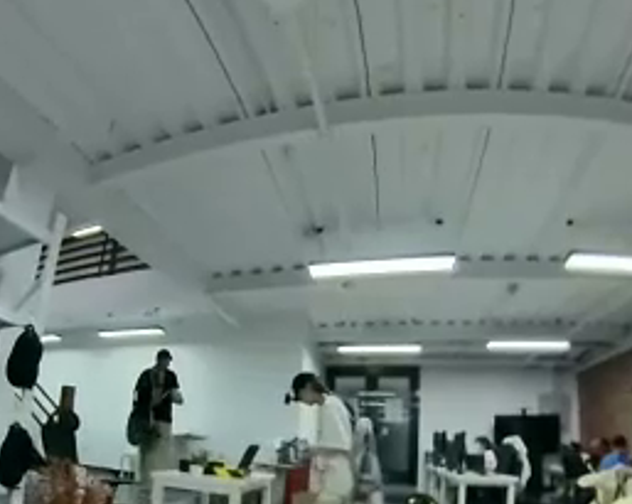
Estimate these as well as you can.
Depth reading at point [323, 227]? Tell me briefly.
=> Estimated at 3.76 metres.
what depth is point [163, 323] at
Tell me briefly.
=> 5.43 metres.
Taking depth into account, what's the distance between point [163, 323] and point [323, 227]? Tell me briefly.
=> I get 3.21 metres.
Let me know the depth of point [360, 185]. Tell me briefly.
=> Roughly 3.22 metres from the viewpoint.
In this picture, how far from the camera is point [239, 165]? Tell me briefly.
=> 2.95 metres from the camera.
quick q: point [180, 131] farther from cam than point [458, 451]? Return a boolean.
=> false
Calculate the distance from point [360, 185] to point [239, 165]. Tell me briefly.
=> That's roughly 0.97 metres.
